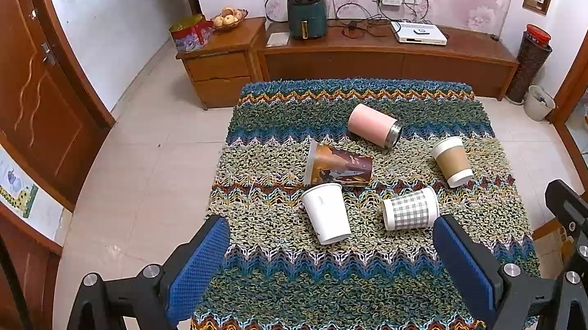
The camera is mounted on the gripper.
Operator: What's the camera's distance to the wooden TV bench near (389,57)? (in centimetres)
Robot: 137.8 cm
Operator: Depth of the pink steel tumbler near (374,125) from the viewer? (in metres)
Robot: 0.496 m
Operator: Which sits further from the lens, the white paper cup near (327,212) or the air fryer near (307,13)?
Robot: the air fryer
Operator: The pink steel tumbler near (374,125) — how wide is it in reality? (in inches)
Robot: 2.6 in
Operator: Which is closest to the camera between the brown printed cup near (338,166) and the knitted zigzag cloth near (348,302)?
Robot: the knitted zigzag cloth
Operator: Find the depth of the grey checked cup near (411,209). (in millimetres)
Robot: 374 mm
